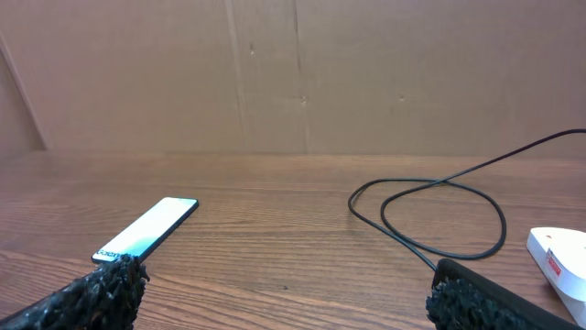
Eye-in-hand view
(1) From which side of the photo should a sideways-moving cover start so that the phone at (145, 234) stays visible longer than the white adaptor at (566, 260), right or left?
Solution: right
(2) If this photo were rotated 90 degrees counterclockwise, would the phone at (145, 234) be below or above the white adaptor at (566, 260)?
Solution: below
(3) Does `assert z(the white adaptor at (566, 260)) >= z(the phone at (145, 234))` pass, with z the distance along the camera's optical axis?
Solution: no
